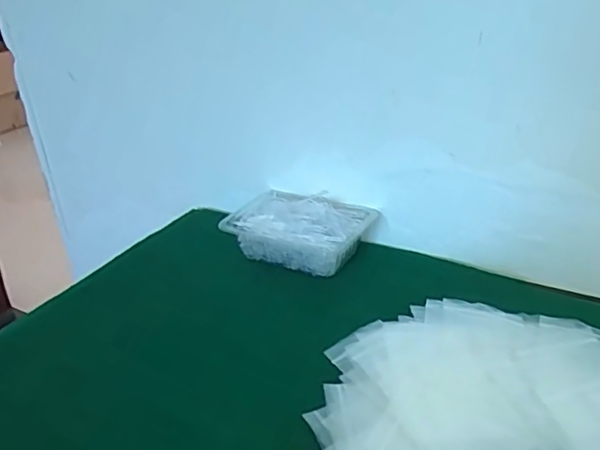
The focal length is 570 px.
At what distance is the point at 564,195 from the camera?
0.667 meters

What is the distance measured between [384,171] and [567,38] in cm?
25.8

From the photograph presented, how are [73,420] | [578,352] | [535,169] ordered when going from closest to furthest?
[578,352] < [73,420] < [535,169]

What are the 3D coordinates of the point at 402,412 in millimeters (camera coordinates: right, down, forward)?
(85, 155, 467)

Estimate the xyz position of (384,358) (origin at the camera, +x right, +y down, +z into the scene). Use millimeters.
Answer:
(77, 122, 516)

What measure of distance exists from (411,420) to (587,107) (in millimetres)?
417

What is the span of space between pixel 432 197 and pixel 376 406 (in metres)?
0.323

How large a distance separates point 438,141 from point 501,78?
0.101 meters

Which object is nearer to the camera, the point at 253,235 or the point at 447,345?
the point at 447,345

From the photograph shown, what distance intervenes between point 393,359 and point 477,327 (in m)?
0.089

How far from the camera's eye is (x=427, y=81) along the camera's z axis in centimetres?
70.6

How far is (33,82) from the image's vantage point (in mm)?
914

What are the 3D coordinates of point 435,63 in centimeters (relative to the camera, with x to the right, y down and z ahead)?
(16.7, -19.9, 70.0)

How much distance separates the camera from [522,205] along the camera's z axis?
0.687 meters

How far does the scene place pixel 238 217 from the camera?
2.434 feet

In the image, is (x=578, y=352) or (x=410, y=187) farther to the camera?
(x=410, y=187)

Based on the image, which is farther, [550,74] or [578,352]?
[550,74]

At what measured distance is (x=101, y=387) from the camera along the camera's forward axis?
0.635 metres

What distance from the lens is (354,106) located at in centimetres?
76.2

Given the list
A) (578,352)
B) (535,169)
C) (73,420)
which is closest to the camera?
(578,352)

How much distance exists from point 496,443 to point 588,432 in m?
0.074

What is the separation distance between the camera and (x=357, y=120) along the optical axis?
2.499 ft

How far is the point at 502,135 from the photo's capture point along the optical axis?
26.84 inches
